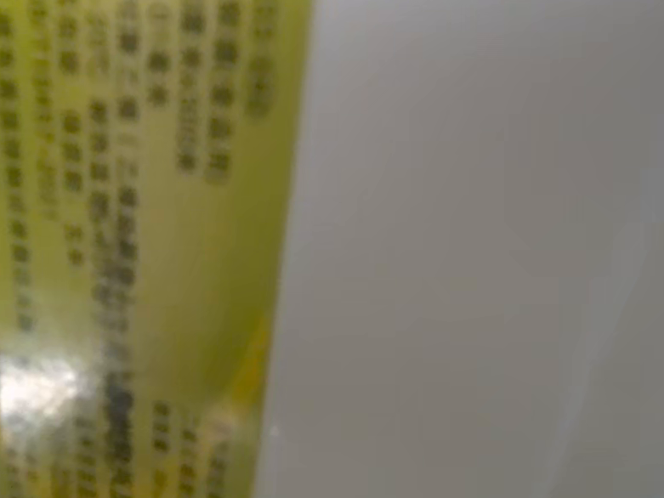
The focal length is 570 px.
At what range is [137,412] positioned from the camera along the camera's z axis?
2.18 inches

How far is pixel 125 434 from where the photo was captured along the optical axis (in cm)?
5.6

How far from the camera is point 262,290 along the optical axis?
0.173ft

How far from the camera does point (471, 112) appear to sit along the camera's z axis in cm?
5.2

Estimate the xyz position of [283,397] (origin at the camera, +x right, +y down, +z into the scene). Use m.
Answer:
(-0.005, 0.014, 0.055)

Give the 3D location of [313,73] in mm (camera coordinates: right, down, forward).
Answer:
(-2, -13, 50)

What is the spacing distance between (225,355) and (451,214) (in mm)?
23

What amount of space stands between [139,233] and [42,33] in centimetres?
1.8

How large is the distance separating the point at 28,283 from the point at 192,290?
17 mm

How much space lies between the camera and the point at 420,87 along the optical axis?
0.05m

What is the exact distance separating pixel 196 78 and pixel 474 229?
27 millimetres

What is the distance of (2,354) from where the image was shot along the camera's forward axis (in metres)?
0.05

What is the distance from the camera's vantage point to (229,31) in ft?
0.16

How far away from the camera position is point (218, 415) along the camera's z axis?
5.5 centimetres

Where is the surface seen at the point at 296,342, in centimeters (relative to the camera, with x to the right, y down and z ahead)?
(-0.4, 0.8, 5.4)

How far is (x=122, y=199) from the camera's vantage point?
0.168ft
